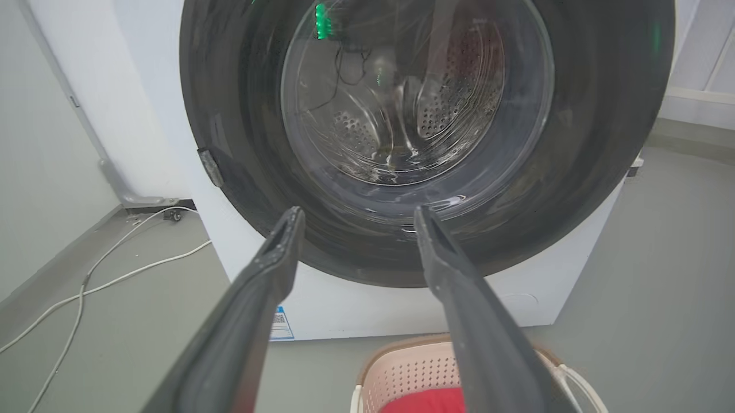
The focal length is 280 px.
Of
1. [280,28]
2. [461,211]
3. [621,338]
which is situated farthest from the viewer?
[621,338]

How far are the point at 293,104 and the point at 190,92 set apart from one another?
113 millimetres

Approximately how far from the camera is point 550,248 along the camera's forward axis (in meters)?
0.464

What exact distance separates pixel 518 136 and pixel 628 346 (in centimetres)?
57.0

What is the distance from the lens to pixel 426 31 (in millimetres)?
318

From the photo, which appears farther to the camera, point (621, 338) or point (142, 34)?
point (621, 338)

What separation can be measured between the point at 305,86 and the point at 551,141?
0.306 m

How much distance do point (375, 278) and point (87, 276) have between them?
3.548 feet

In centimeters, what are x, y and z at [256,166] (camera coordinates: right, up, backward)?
(-13.7, 3.7, -35.0)

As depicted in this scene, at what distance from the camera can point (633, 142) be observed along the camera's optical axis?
0.301m

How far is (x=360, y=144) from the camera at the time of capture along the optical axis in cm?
40.3

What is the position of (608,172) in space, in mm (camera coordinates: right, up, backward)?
(289, 27, -323)

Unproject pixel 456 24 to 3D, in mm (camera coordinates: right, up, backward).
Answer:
(102, 193, -311)

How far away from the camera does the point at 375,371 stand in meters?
0.445

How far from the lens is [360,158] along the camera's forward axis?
411 mm

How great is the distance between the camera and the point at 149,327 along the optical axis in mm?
714

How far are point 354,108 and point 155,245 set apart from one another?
1.040 m

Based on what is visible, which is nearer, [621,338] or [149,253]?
[621,338]

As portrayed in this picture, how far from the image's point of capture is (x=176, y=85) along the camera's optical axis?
31.2cm

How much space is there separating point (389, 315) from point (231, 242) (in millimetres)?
332

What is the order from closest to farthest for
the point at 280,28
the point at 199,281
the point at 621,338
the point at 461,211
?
the point at 280,28 → the point at 461,211 → the point at 621,338 → the point at 199,281

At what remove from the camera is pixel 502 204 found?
37.7 centimetres
